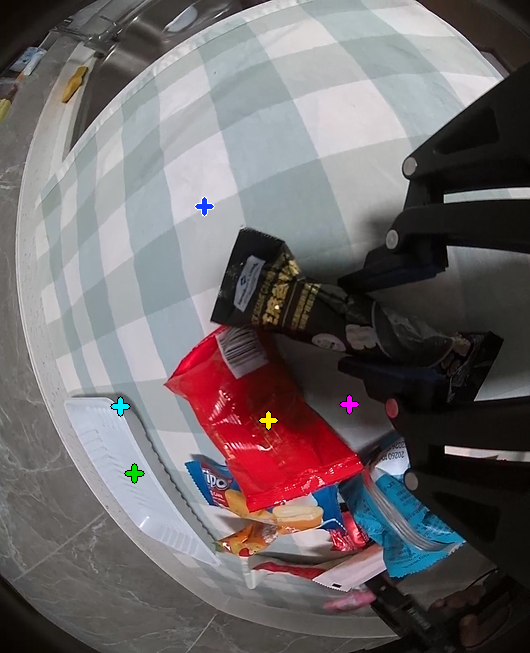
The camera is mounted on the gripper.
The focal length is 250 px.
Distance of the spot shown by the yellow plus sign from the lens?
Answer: 12.3 cm
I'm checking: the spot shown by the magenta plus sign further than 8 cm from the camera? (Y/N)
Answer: Y
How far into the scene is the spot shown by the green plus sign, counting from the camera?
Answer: 26.0 cm
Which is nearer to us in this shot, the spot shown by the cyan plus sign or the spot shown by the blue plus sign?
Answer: the spot shown by the blue plus sign
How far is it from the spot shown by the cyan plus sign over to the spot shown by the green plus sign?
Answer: 15.9 cm
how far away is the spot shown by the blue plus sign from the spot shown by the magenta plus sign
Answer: 15.1 cm
